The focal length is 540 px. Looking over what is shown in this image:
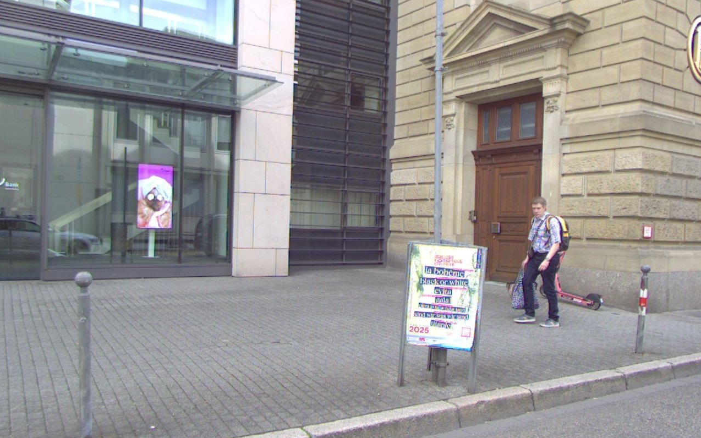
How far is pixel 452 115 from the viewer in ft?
41.8

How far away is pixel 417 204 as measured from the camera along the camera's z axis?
1355cm

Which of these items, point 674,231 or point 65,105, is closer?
point 674,231

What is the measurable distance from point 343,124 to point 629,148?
6531 millimetres

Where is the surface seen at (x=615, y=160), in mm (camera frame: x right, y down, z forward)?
(4616, -968, 9881)

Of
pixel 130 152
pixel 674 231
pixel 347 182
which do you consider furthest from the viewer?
pixel 130 152

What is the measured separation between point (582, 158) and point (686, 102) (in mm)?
2326

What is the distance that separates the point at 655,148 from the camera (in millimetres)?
10072

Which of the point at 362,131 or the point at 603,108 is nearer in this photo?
the point at 603,108

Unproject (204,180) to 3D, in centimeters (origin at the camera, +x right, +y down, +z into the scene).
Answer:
(-861, -216, 3142)

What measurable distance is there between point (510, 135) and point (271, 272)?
19.6 feet

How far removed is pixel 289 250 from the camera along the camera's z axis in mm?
13037

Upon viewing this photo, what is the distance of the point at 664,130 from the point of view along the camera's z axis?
10.2 meters

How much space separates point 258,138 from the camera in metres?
11.4

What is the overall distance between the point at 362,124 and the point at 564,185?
17.7 ft

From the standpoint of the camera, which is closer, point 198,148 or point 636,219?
point 636,219

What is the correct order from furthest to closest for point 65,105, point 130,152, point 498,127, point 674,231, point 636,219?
point 130,152 → point 65,105 → point 498,127 → point 674,231 → point 636,219

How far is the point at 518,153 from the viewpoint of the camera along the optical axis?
12020 millimetres

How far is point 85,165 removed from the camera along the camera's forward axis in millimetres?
27794

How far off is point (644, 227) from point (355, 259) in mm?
6549

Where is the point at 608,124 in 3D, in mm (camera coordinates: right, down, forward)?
(4513, -1584, 9929)

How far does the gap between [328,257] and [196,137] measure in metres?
20.3

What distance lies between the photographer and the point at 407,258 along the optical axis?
4.79 m
